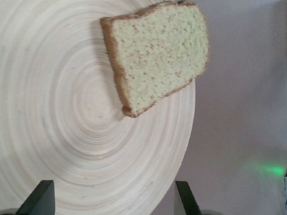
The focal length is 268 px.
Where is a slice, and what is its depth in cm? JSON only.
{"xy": [156, 56], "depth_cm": 31.6}
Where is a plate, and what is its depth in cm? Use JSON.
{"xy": [31, 105], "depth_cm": 23.1}
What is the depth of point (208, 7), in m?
0.504
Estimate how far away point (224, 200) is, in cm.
61.1
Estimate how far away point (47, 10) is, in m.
0.228
